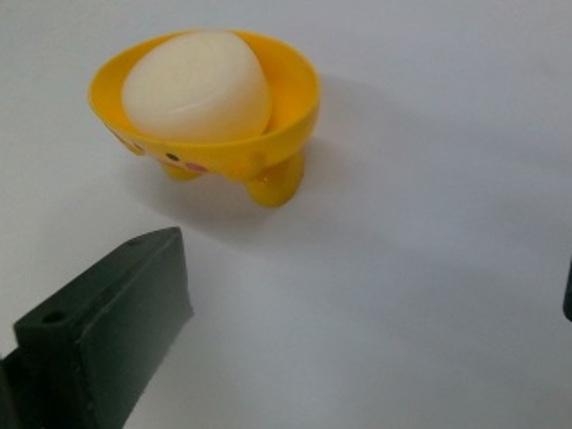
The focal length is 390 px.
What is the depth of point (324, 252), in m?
0.187
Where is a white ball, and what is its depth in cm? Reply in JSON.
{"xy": [195, 99], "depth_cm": 16.4}
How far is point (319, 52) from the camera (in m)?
0.261
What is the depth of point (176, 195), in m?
0.224
